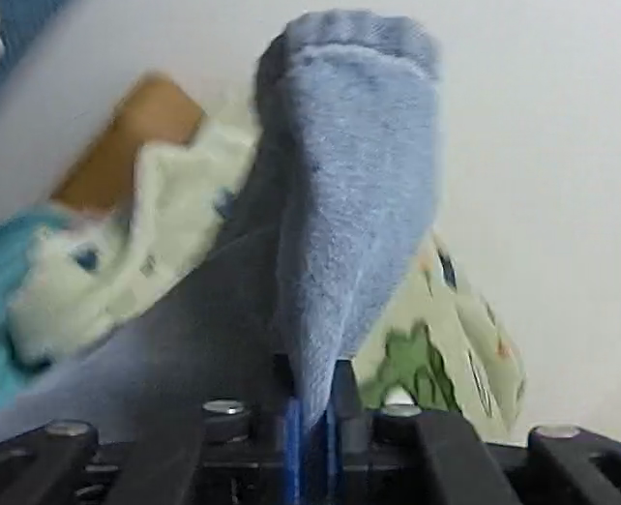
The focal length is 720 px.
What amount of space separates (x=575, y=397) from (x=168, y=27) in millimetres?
1033

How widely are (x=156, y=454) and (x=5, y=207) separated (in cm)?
114.6

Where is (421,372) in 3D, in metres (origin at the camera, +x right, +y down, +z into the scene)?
(0.117, 0.128, 0.750)

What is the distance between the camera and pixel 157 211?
666mm

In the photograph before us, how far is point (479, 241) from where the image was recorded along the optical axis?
1.223 m

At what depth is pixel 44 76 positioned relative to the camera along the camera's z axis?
1049mm

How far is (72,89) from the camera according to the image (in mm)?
1061

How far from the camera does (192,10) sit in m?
1.039

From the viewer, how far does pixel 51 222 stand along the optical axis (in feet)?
2.821

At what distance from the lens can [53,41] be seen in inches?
40.63

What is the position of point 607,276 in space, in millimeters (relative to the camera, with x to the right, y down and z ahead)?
(560, 50, 1281)

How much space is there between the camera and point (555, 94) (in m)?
1.147

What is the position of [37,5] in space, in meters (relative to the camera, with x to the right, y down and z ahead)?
(-0.392, -0.349, 0.937)

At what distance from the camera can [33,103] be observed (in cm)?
106.2
